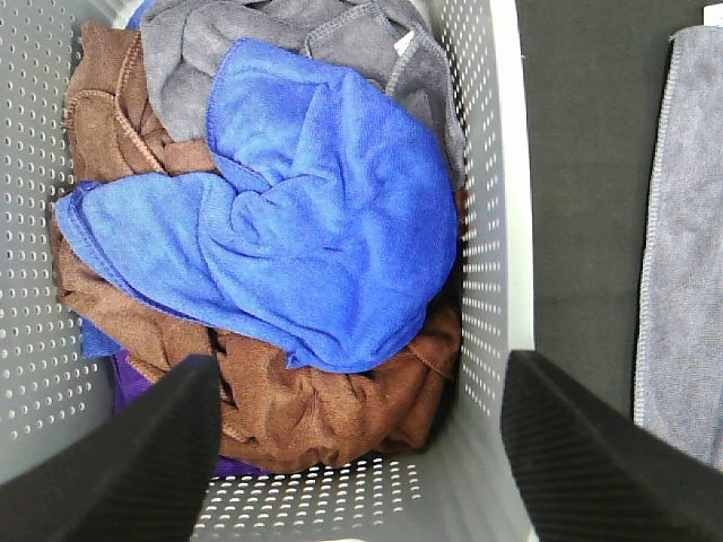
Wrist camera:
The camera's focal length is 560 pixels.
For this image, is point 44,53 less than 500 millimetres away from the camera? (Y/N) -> Y
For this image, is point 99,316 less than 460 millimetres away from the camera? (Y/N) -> Y
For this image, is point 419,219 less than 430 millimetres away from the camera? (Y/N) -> Y
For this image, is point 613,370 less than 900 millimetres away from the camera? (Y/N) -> Y
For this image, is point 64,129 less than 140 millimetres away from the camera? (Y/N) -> N
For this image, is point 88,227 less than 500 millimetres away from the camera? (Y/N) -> Y
